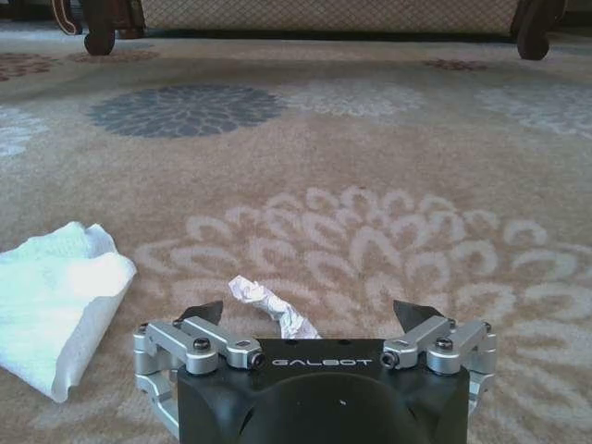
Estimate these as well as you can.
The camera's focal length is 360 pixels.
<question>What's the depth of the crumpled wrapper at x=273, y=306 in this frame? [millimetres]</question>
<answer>Approximately 240 mm.</answer>
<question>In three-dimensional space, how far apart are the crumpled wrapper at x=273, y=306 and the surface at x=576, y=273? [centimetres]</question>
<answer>Approximately 25.5 cm.</answer>
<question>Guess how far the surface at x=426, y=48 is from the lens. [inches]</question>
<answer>Approximately 57.6 in.</answer>
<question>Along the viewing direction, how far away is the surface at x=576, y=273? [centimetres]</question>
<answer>Approximately 29.7 cm.</answer>
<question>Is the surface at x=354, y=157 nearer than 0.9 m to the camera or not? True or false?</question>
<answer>True.</answer>
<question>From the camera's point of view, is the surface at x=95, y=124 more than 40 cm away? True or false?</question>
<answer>True.</answer>
